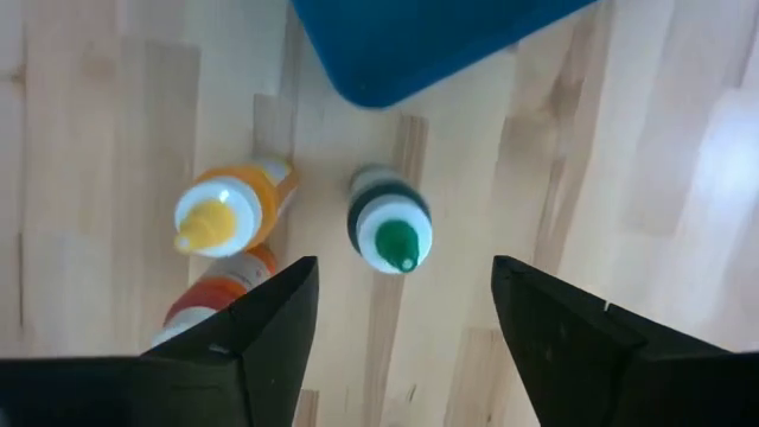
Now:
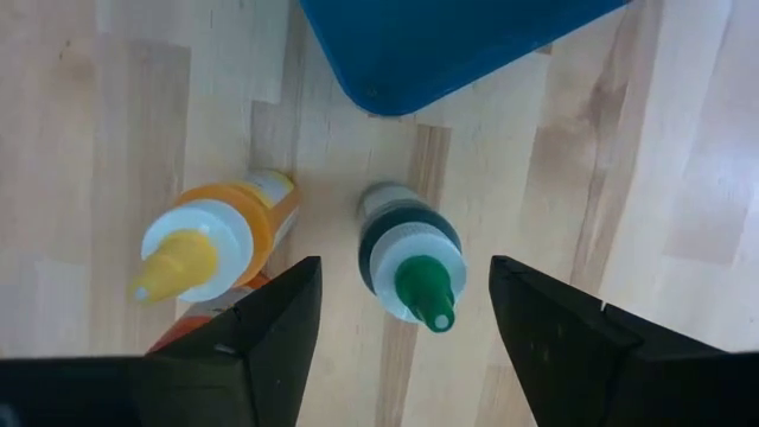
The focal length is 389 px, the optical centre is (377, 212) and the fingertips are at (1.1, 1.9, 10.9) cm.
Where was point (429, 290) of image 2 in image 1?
[401, 243]
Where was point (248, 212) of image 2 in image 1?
[258, 189]
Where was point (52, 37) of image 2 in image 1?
[77, 38]
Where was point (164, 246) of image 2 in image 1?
[196, 211]
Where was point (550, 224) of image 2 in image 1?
[516, 204]
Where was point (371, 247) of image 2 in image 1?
[358, 218]
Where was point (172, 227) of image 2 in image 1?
[201, 197]
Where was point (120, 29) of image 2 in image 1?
[139, 30]
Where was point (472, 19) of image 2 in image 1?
[447, 21]
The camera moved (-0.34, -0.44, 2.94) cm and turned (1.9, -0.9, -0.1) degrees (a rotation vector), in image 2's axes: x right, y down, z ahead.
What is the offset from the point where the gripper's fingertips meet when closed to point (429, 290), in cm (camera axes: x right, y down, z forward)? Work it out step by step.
In image 1: (401, 243)
Lens distortion: small
With the camera's turn undone = (401, 243) rotated by (-1.9, 0.9, 0.1) degrees = (407, 256)
Disparity in y = 256 - 290 = -34 px
Pixels from centre = 256 - 212 = 44 px
Depth = (focal length · move down - pixels from centre · move ahead) / disparity = (389 · (-0.44) - 44 · 2.94) / (-34) = (-171.16 - 129.36) / (-34) = -300.52 / (-34) = 8.8 cm
Right of the camera = (x - centre x) · depth / focal length = (429 - 377) · 8.8 / 389 = 1.2 cm
Down from the camera = (y - centre y) · depth / focal length = (290 - 212) · 8.8 / 389 = 1.8 cm
From the fingertips = (right, down, depth) - fingertips = (1.2, 1.8, 8.8) - (1.1, 1.9, 10.9) = (0.1, -0.1, -2.1) cm
Between the fingers? yes
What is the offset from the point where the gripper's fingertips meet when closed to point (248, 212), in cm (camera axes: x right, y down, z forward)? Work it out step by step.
In image 1: (258, 189)
Lens distortion: small
With the camera's turn undone = (258, 189) rotated by (-1.9, 0.9, 0.1) degrees = (265, 202)
Disparity in x = 265 - 248 = 17 px
Pixels from centre = 265 - 377 = -112 px
Depth = (focal length · move right - pixels from centre · move ahead) / disparity = (389 · (-0.34) - (-112) · 2.94) / 17 = (-132.26 - (-329.28)) / 17 = 197.02 / 17 = 11.6 cm
Right of the camera = (x - centre x) · depth / focal length = (248 - 377) · 11.6 / 389 = -3.8 cm
Down from the camera = (y - centre y) · depth / focal length = (212 - 212) · 11.6 / 389 = 0.0 cm
From the fingertips = (right, down, depth) - fingertips = (-3.8, 0.0, 11.6) - (1.1, 1.9, 10.9) = (-4.9, -1.9, 0.7) cm
Between the fingers? maybe
